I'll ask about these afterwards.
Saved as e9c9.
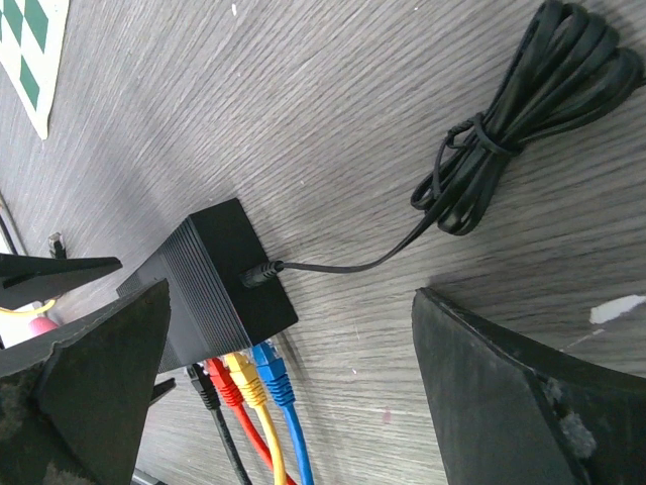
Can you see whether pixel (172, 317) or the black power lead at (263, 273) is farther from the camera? pixel (172, 317)
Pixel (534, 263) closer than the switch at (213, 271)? yep
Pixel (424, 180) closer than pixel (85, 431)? nope
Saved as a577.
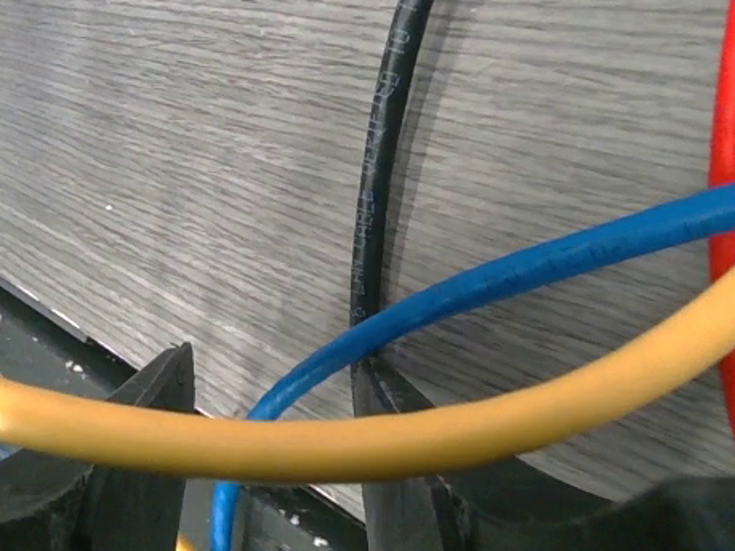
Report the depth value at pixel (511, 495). 3.0 in
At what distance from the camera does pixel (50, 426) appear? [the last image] 2.6 in
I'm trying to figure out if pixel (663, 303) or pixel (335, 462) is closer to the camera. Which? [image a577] pixel (335, 462)
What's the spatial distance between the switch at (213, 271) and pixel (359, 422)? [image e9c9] 3.8 in
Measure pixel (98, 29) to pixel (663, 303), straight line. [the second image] 6.6 in
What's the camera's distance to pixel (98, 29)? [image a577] 7.8 in
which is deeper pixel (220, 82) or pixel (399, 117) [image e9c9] pixel (220, 82)
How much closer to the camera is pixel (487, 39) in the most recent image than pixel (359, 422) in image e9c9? 2.7 in
